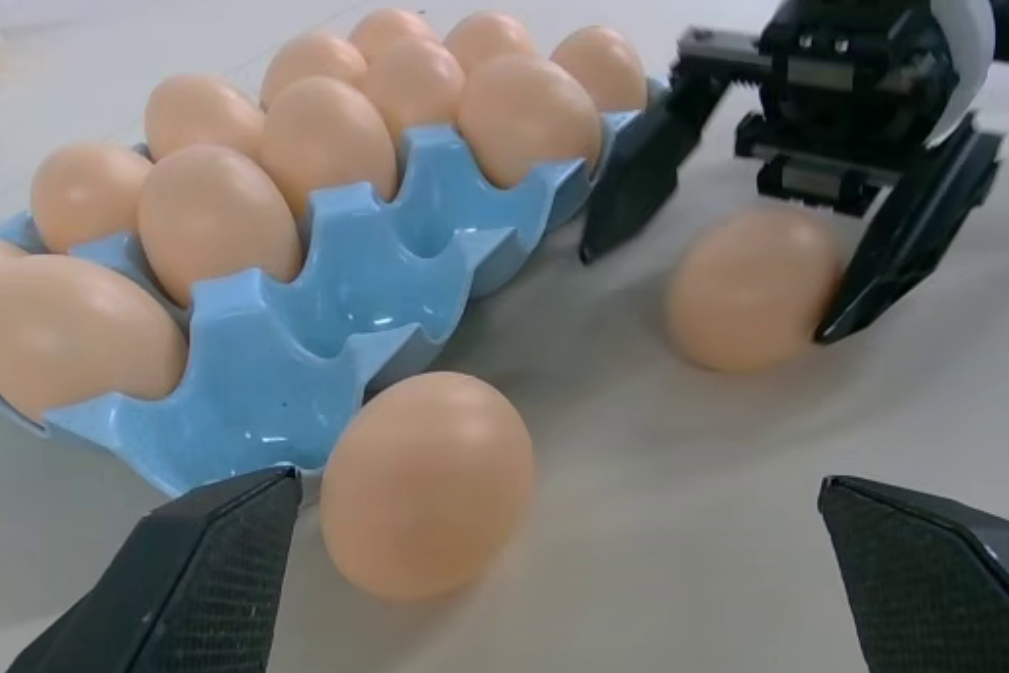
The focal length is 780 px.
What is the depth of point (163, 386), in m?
0.181
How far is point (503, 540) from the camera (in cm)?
16.0
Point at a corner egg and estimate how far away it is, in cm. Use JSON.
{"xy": [427, 484], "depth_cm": 14.6}
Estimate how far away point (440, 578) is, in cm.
15.2
